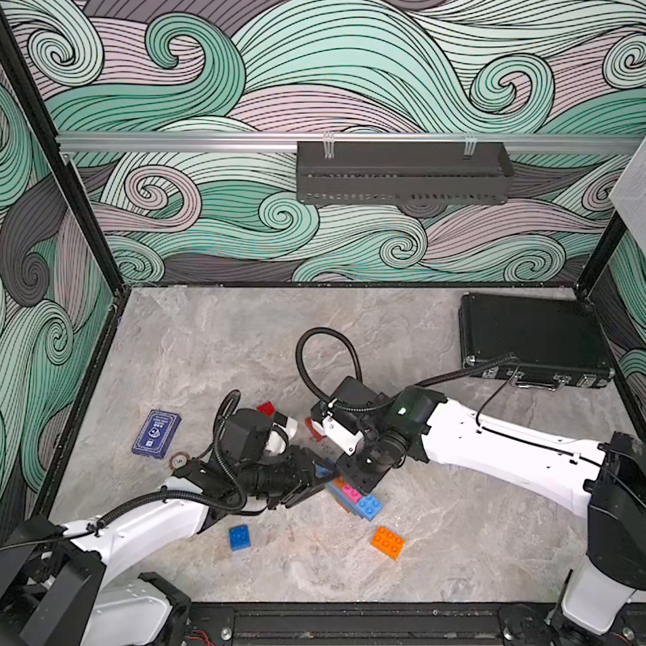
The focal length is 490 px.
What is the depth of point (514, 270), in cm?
125.5
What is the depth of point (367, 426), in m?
0.632
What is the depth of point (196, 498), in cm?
59.3
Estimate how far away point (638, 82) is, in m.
0.899
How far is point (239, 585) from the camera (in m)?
0.800
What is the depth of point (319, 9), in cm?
81.9
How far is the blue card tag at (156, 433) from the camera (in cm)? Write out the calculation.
Edges: (147, 456), (165, 410)
Actual size ≈ 9.4 cm
Size in pixels = √((165 − 147)² + (456 − 410)²) = 49 px
Distance from the camera = focal length × actual size ÷ size in pixels = 490 × 9.4 ÷ 49 = 94.0 cm
